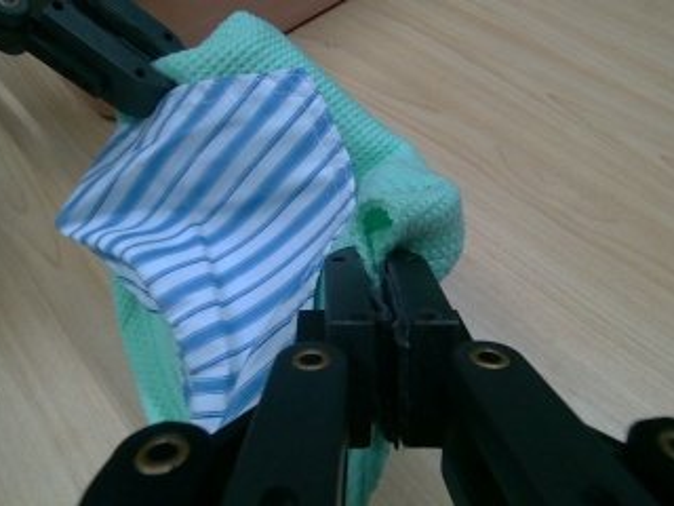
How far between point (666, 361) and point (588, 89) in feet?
0.607

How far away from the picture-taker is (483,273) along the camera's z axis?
0.230m

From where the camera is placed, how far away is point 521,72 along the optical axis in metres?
0.312

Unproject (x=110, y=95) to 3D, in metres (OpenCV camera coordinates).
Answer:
(-0.073, -0.051, 0.146)

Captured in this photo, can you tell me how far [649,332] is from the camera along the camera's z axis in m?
0.210

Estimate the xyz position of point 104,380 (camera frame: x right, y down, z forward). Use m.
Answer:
(-0.106, 0.058, 0.206)

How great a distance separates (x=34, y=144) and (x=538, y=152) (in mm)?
314

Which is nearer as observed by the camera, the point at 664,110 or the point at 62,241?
the point at 62,241

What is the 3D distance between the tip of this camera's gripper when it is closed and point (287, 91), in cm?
5.7

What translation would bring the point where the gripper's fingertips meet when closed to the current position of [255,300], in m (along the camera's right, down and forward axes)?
(-0.030, 0.007, 0.015)

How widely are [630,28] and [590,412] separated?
292mm

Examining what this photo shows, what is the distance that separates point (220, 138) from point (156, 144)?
0.019 m

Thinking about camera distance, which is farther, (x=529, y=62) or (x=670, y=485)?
(x=529, y=62)

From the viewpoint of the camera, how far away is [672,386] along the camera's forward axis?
19.7 centimetres

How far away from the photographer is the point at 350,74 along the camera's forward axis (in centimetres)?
31.6

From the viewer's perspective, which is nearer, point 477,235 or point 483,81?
point 477,235

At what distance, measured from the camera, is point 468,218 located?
24.8cm

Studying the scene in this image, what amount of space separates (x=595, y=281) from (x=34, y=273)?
0.286m

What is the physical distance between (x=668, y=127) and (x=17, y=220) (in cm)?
39.0

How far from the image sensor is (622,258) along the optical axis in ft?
0.761

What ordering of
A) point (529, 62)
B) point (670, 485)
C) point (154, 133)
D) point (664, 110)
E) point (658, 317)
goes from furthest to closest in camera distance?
point (529, 62) → point (664, 110) → point (658, 317) → point (154, 133) → point (670, 485)

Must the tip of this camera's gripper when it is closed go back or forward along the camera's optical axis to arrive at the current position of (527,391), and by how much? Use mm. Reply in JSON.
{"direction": "back", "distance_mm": 51}

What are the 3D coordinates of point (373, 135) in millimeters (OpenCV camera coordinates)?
(12, -38, 149)

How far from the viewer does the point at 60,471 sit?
186mm

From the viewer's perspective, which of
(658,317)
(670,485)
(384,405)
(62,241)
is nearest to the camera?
(670,485)

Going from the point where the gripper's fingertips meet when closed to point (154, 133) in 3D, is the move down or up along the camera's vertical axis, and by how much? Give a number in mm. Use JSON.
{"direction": "up", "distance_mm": 41}

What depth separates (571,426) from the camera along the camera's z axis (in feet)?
0.179
